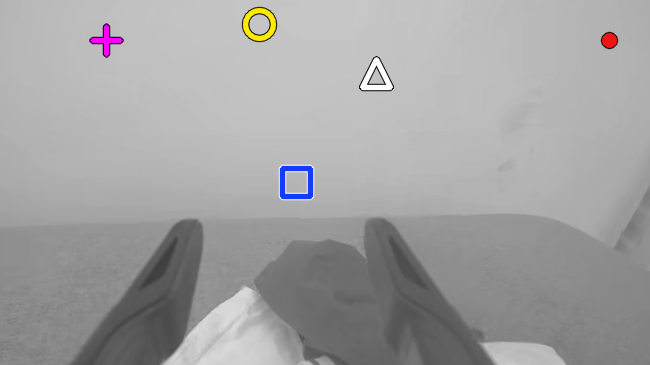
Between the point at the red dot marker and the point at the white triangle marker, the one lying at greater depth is the point at the red dot marker.
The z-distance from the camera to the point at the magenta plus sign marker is 47.9 cm.
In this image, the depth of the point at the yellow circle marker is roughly 54.4 cm.
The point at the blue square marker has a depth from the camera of 65.6 cm.
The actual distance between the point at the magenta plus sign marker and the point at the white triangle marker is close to 37.3 cm.
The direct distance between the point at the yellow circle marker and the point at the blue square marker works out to 23.8 cm.
